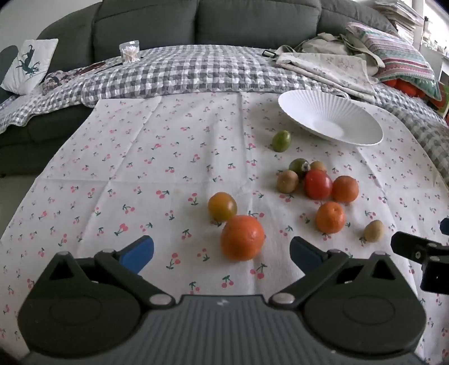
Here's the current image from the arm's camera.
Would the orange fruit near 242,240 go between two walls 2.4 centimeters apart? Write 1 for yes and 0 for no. 0
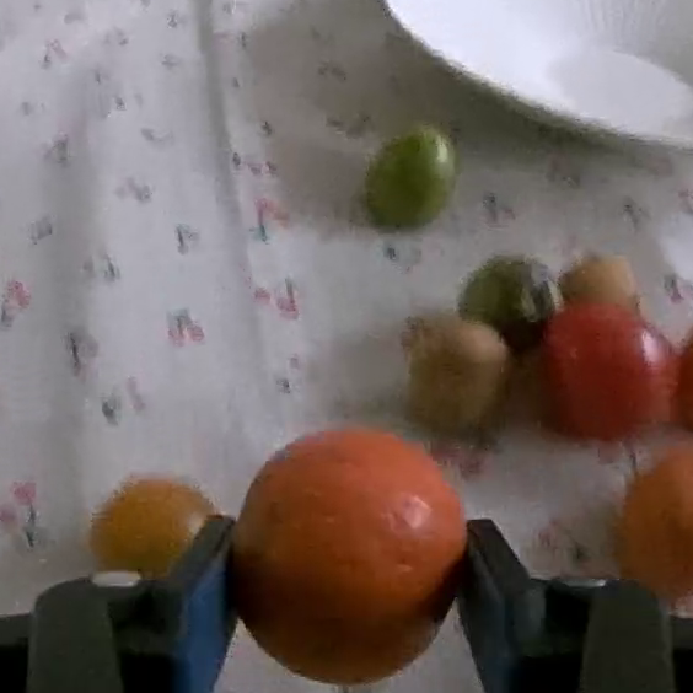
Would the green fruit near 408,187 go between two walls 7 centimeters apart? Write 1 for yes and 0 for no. 1
